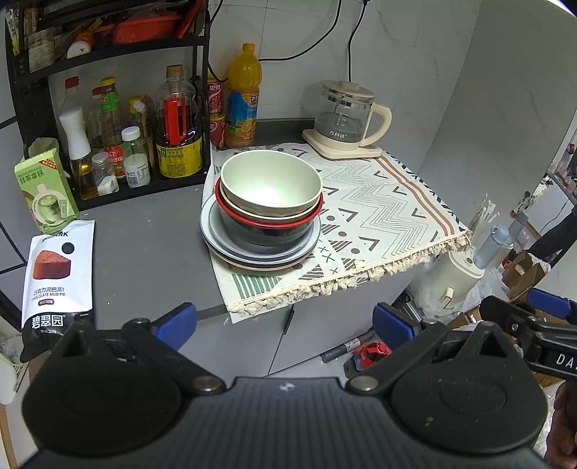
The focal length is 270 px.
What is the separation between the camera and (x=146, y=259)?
40.4 centimetres

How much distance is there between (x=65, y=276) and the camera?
0.313m

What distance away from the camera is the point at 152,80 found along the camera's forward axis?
19.36 inches

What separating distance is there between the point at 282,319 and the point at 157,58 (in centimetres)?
65.2

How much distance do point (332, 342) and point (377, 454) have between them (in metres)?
0.970

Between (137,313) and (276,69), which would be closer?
(137,313)

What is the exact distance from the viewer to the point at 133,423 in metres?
0.041

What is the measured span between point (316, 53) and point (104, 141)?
599mm

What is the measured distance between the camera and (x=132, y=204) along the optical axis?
0.484 m

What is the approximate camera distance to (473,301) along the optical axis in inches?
37.64

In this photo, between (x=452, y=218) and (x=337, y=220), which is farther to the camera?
(x=452, y=218)

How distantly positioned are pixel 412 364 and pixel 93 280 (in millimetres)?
456

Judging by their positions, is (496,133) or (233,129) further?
(496,133)

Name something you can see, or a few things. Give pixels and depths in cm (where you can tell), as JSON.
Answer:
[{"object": "glass kettle", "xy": [345, 115]}, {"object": "orange juice bottle", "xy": [243, 96], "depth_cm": 56.7}, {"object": "patterned cloth", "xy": [378, 201], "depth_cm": 60.1}, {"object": "pale green bowl", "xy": [271, 180], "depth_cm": 44.5}]

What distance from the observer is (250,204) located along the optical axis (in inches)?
13.24

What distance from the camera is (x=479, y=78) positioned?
2.596 feet

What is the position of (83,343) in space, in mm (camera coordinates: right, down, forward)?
(-71, 36, 69)

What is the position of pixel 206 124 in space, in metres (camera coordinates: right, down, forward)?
(-0.151, -0.221, 0.463)
